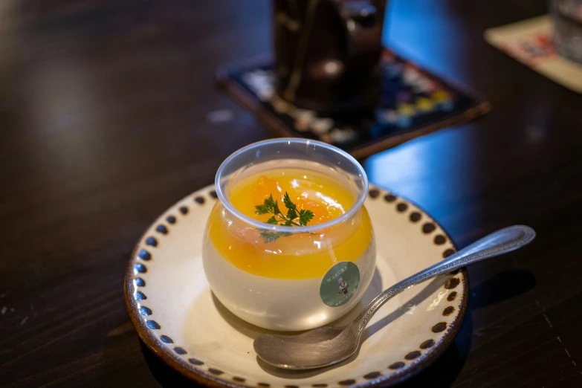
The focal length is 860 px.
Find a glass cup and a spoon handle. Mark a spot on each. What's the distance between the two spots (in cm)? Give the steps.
Glass cup: at (289, 253), depth ≈ 34.2 cm
Spoon handle: at (454, 262), depth ≈ 37.2 cm
Difference across the image ≈ 7.1 cm
Depth difference = 37.2 - 34.2 = 3.0 cm
Total distance = sqrt(difference across the image^2 + depth difference^2) = sqrt(7.1^2 + 3.0^2) = 7.7 cm
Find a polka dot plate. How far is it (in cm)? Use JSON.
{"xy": [229, 338], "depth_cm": 36.1}
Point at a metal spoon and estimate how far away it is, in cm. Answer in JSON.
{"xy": [350, 334], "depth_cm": 35.4}
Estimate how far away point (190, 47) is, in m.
0.635
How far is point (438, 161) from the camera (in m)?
0.500
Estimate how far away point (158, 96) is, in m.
0.567
